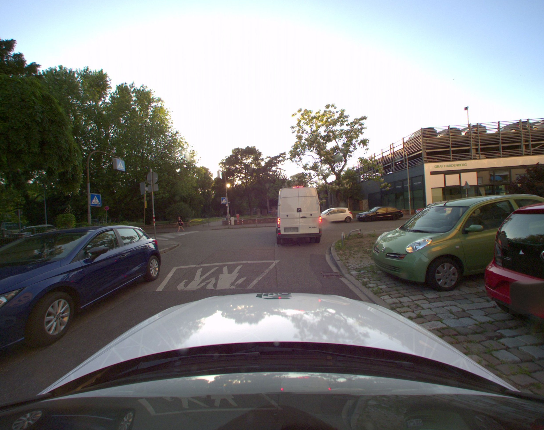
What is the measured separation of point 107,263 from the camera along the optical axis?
3.72 metres

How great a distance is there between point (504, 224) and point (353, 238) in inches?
307

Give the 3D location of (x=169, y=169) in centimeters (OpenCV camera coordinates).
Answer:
(-1366, -595, 2834)

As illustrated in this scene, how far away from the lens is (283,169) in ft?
202

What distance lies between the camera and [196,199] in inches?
1451

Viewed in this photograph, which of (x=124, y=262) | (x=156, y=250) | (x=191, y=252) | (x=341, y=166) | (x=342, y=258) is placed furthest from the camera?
(x=341, y=166)

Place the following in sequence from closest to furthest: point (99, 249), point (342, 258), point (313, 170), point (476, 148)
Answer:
point (99, 249), point (342, 258), point (313, 170), point (476, 148)

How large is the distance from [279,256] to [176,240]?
1031 cm

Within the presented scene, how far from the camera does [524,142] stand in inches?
1108

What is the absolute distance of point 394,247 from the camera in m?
4.26

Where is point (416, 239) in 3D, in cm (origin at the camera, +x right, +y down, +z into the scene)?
(274, 45, 406)

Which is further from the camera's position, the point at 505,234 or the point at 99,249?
the point at 99,249

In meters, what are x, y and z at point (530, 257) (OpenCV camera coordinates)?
(2.69, 0.43, 2.25)

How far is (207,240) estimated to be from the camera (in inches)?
517

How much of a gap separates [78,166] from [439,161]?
101ft

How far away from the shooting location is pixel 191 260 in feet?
24.2

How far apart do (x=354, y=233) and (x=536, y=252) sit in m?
9.58

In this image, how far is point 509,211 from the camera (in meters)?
2.59

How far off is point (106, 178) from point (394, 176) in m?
36.0

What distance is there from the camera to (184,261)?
7330 millimetres

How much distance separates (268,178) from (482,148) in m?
32.4

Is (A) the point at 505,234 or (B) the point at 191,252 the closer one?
(A) the point at 505,234
